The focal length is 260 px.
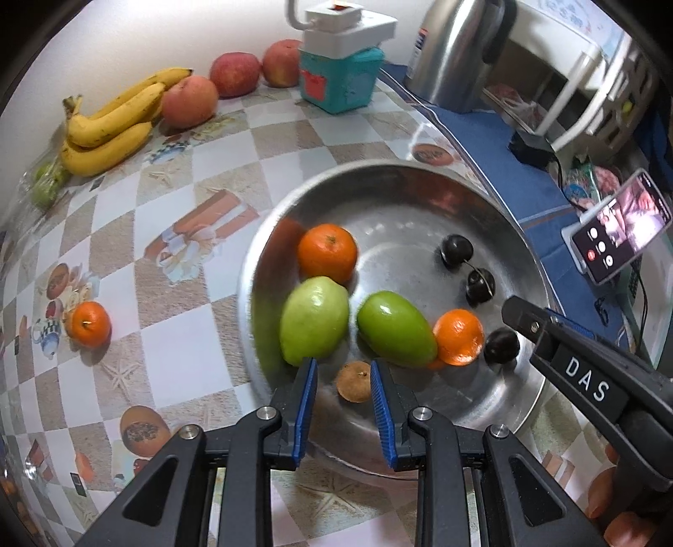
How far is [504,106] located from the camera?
1.132 ft

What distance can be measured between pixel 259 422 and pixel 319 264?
0.343 ft

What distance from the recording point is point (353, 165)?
18.1cm

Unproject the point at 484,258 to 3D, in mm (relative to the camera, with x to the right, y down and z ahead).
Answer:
(128, -34, 203)

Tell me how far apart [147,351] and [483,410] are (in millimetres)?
256

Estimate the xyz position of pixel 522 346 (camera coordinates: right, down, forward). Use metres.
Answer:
(0.151, 0.042, 0.174)

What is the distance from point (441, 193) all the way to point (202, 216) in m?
0.205

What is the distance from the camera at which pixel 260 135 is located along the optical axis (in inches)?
8.90

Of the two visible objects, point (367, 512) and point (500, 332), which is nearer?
point (367, 512)

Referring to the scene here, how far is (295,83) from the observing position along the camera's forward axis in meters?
0.270

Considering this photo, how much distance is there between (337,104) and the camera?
0.785 feet

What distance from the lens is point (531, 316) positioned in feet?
0.373

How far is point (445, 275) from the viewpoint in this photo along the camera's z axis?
19.6 cm

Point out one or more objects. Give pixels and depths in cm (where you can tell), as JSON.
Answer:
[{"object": "small brown fruit", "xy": [354, 382]}, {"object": "steel bowl", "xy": [420, 185], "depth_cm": 19.8}, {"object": "teal box", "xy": [336, 80], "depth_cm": 20.5}, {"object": "small orange", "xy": [89, 324]}]

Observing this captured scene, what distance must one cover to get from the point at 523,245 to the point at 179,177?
12.84 inches

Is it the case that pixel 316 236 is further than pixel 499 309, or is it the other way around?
pixel 499 309

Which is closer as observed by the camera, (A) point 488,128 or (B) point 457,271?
(B) point 457,271

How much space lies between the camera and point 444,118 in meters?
0.283
